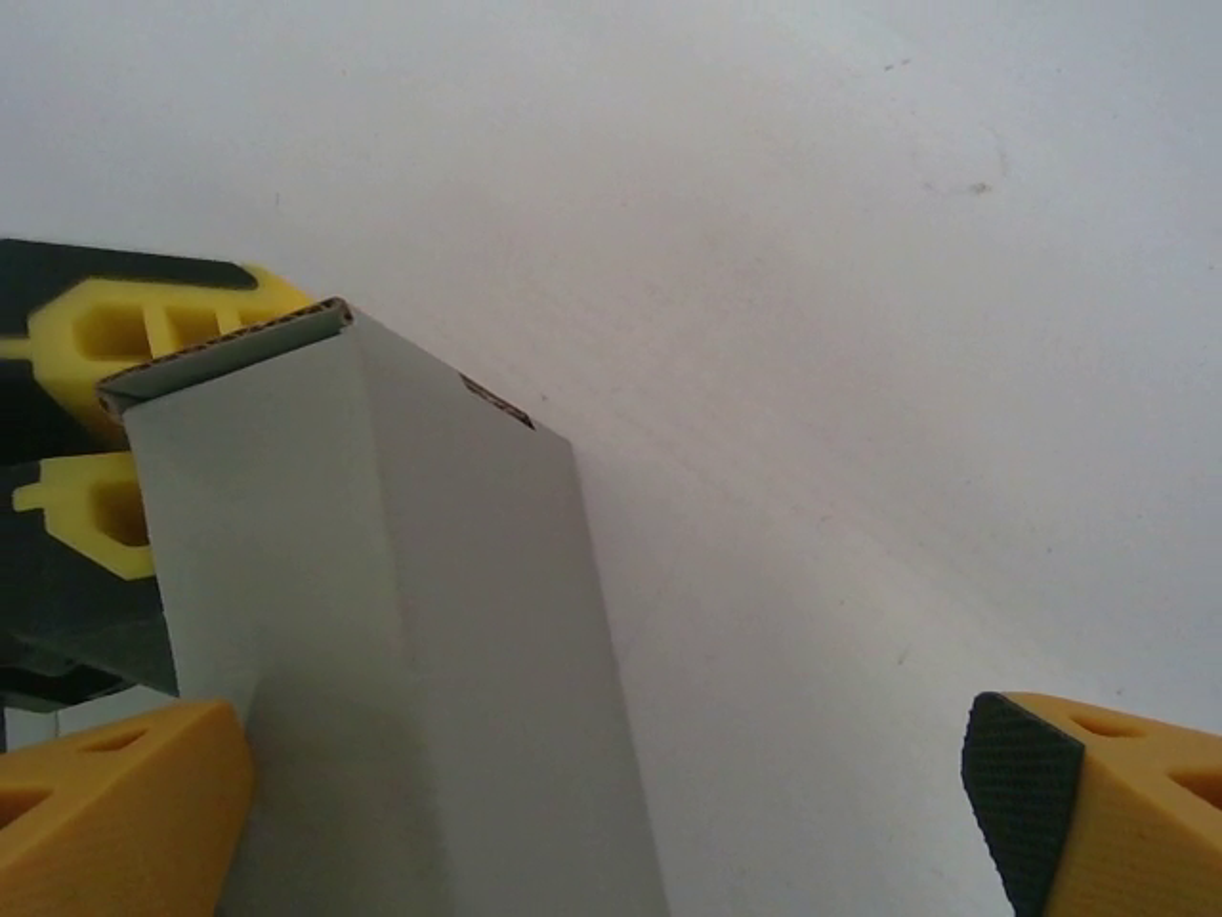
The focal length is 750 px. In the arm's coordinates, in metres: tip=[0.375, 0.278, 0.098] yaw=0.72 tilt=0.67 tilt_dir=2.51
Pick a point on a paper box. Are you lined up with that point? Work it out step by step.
Paper box: at (384, 633)
Where the gripper would land, going straight down: (682, 679)
Gap right in the picture ≈ -0.026 m
Gap up in the picture ≈ 0.013 m
Picture right, in the arm's axes = (cos(yaw), sin(yaw)) = (cos(0.72), sin(0.72)) = (0.752, 0.659)
Picture up, in the arm's axes = (-sin(yaw), cos(yaw)) = (-0.659, 0.752)
Move = gap right × picture right + gap up × picture up = -0.026 × (0.752, 0.659) + 0.013 × (-0.659, 0.752) = (-0.028, -0.007) m
Goal = tip + move = (0.375, 0.278) + (-0.028, -0.007) = (0.347, 0.271) m
Length of the move = √((-0.028)² + (-0.007)²) = 0.029 m
Lined up (within 0.02 m)? 0.029 ≥ 0.02, so no
